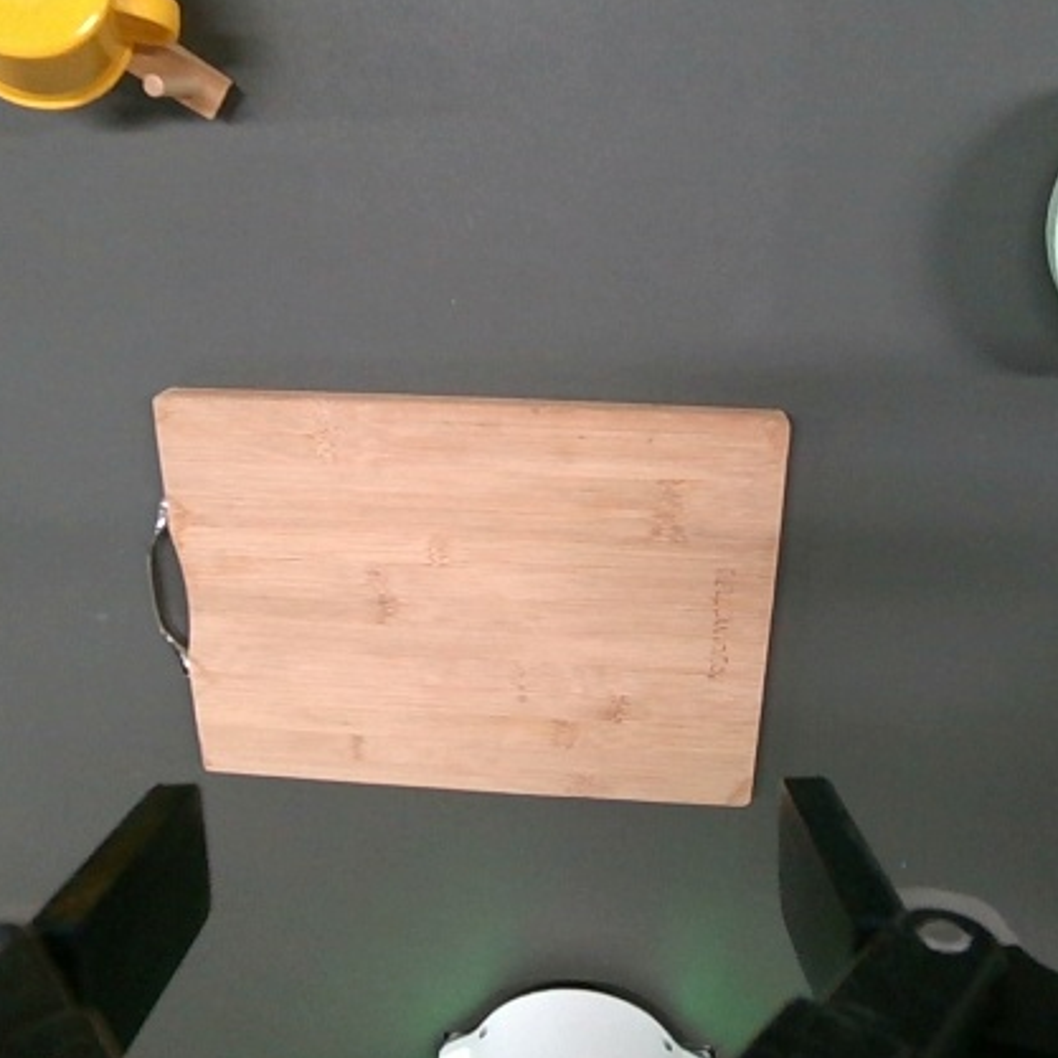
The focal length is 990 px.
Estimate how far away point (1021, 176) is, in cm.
45.7
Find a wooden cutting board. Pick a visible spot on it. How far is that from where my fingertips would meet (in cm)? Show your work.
Where the fingertips would meet: at (496, 844), depth ≈ 16.4 cm
Wooden cutting board: at (478, 597), depth ≈ 54.0 cm
Forward = object depth - fingertip depth = 54.0 - 16.4 = 37.6 cm
Right of the fingertips ≈ -3.3 cm
Down from the fingertips ≈ 0.6 cm
Straight-line distance = sqrt(forward^2 + right^2 + down^2) = sqrt(37.6^2 + (-3.3)^2 + 0.6^2) = 37.7 cm
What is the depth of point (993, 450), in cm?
50.3
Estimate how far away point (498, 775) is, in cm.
58.0
